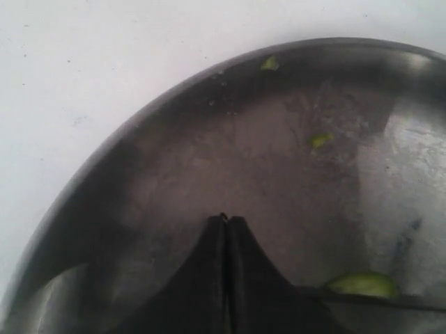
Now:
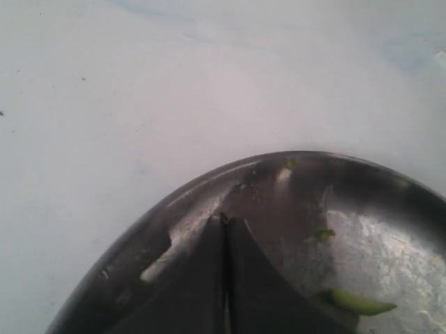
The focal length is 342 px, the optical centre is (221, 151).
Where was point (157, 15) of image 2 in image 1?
out of view
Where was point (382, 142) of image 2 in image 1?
[387, 22]
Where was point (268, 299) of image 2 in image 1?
on the gripper
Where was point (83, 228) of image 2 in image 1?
[25, 209]
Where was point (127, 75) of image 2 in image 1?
[41, 13]
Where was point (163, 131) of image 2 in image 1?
[97, 77]
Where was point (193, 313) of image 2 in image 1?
on the gripper
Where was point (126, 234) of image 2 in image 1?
[68, 210]
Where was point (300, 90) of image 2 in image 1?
out of view
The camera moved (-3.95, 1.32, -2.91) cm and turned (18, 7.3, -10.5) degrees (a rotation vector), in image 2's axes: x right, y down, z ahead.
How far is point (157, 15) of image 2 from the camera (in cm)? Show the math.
Match in image 1: out of view, so can't triangulate
Depth ≈ 21.3 cm
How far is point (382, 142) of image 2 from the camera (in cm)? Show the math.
Match in image 1: (387, 22)
Lens distortion: small
Without the rotation = (387, 22) rotated by (-18, -7.3, 10.5) degrees = (338, 163)
Shift in x = 338 - 382 = -44 px
Pixels from centre = 338 - 221 = 117 px
Depth = (focal length × move right - pixels from centre × move ahead) / shift = (342 × (-3.95) - 117 × (-2.91)) / (-44) = (-1350.9 - (-340.47)) / (-44) = -1010.43 / (-44) = 23.0 cm
